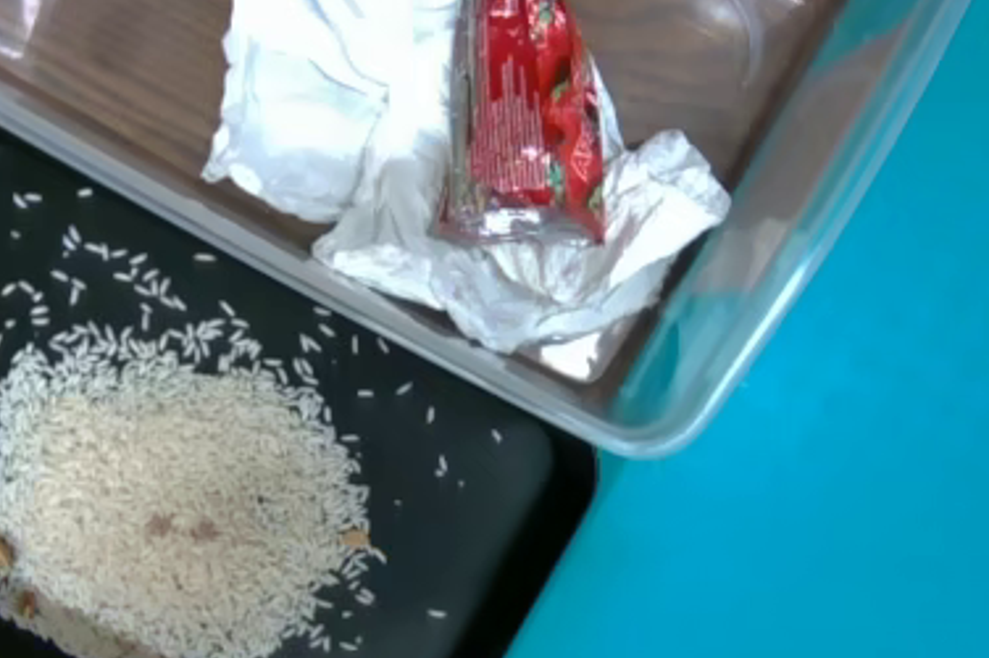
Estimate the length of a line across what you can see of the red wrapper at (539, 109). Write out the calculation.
Real span ≈ 4.6 cm
Endpoints: (453, 109), (598, 109)
Span in the image = 598 - 453 = 145 px
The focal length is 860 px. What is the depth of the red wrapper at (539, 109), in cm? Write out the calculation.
Depth = focal length · real span / span in the image = 860 · 4.6 / 145 = 27.3 cm
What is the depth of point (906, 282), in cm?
30.9
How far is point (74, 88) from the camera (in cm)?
31.3
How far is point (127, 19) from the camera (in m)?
0.31
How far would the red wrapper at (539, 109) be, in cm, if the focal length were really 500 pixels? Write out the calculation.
Depth = focal length · real span / span in the image = 500 · 4.6 / 145 = 15.9 cm
